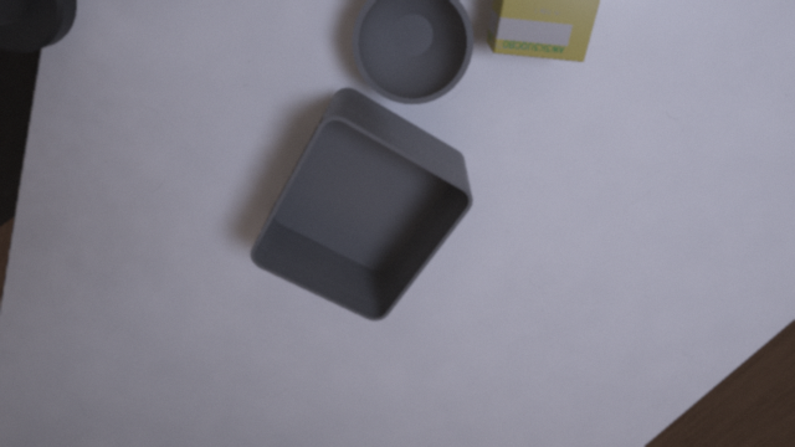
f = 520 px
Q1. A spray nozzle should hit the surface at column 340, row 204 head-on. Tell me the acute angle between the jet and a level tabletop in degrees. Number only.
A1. 90

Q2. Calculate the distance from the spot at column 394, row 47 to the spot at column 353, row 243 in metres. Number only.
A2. 0.180

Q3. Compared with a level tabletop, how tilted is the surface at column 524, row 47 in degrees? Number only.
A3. 0

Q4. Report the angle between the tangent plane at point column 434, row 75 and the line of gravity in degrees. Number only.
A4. 34

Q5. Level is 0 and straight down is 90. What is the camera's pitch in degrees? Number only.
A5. 60

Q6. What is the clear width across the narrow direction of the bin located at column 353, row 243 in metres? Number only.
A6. 0.118

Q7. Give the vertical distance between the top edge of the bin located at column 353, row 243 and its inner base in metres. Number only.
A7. 0.067

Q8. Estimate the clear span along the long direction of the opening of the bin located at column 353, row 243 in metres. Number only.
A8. 0.139

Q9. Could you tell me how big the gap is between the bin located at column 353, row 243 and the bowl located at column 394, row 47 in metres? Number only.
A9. 0.017

